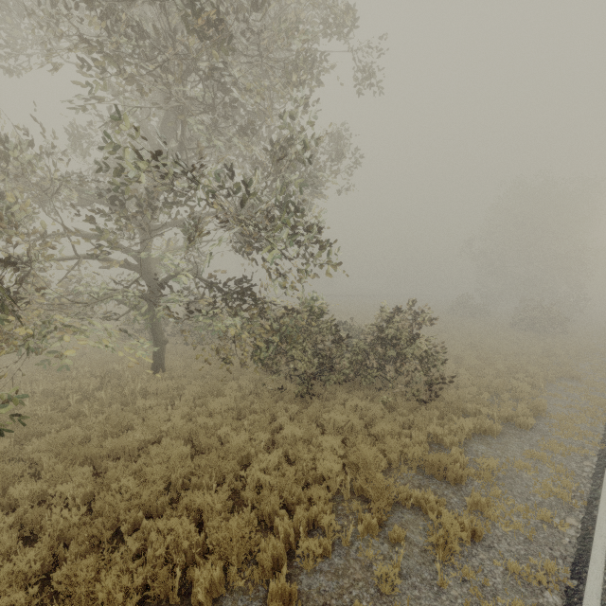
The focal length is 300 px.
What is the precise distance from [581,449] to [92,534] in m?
11.9

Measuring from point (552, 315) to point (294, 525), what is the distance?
31232 mm

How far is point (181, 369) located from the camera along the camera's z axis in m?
12.6

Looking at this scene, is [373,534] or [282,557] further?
[373,534]

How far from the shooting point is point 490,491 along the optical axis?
22.0 ft

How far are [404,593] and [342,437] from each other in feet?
14.7

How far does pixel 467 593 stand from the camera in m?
4.50

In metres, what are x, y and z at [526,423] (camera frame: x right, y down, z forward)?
(7.14, 3.85, 9.66)

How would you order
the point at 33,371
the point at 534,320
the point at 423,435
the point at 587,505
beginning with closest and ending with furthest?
1. the point at 587,505
2. the point at 423,435
3. the point at 33,371
4. the point at 534,320

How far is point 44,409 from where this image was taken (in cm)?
816

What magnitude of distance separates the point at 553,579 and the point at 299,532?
4.00 metres

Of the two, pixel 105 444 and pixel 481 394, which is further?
pixel 481 394

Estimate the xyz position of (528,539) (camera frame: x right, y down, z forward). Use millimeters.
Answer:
(4111, 4300, 5516)

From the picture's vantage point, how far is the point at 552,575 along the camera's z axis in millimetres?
4824

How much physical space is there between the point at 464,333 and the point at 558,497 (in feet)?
67.0

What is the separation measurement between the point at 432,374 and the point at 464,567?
6586mm

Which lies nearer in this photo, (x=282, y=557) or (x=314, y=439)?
(x=282, y=557)

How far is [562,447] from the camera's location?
338 inches

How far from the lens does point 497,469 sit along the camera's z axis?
24.7ft

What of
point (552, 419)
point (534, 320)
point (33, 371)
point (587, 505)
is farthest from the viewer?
point (534, 320)

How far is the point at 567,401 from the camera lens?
1223 cm

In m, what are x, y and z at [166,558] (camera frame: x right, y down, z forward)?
(-2.22, 4.14, 4.91)

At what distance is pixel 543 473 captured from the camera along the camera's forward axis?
7457mm
